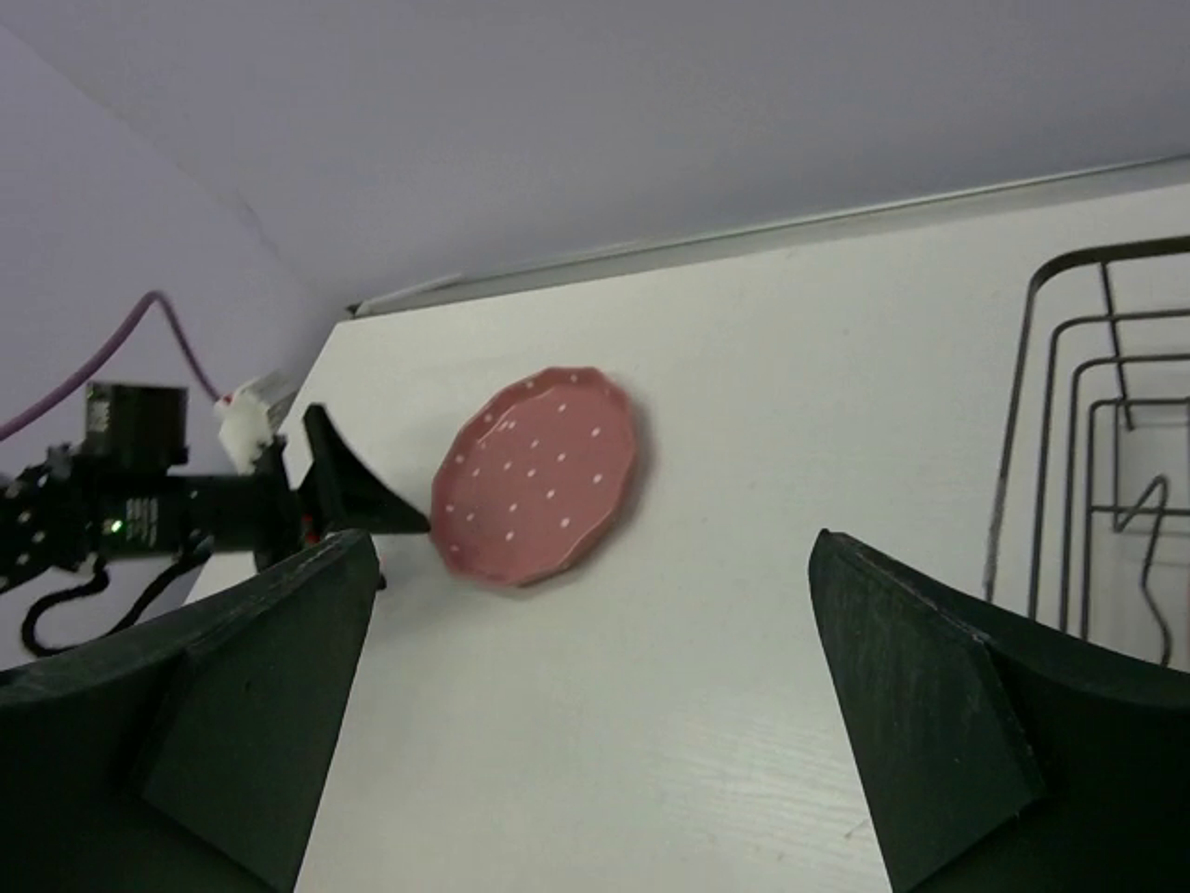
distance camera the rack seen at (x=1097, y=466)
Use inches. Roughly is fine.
15 in
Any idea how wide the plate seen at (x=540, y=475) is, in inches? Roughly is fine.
8 in
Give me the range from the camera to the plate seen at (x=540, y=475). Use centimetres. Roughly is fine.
57 cm
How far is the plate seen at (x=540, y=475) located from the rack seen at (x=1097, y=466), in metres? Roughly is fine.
0.36 m
